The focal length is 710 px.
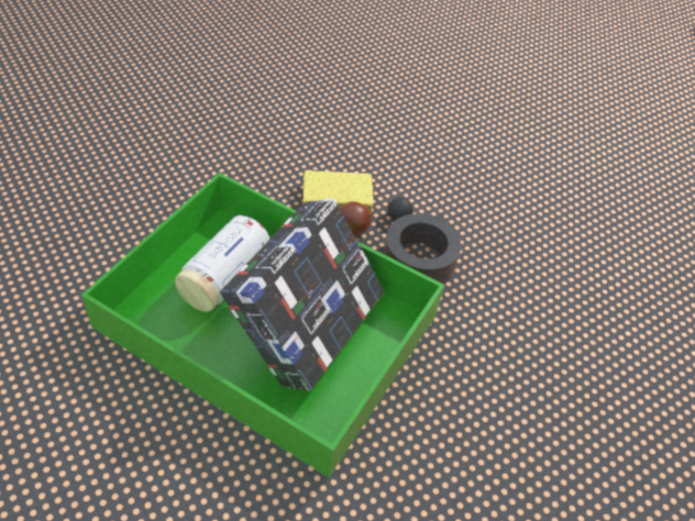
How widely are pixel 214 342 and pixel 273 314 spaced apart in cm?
16.0

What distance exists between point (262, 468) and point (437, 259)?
40.1cm

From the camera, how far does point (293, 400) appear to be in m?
0.96

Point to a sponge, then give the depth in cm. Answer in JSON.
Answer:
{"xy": [339, 187], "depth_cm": 119.0}

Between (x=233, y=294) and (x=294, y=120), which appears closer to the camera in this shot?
(x=233, y=294)

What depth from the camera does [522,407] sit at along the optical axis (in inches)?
38.77

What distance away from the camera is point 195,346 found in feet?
3.27

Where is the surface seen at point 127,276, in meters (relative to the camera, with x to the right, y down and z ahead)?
(-0.318, 0.023, 1.019)

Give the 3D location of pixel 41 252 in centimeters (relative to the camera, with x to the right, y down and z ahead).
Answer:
(-47.4, -1.3, 108.8)

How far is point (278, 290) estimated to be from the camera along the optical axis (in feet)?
2.93

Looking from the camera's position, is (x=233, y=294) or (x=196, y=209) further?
(x=196, y=209)

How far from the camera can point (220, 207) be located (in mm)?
1173

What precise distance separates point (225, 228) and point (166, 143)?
1.010 ft

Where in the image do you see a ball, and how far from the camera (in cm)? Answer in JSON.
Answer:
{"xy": [356, 217], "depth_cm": 112.3}

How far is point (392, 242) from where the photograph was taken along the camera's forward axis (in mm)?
1097

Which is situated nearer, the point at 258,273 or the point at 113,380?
the point at 258,273

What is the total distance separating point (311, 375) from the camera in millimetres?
934

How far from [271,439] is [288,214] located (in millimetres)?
347

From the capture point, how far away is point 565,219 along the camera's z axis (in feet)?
4.04
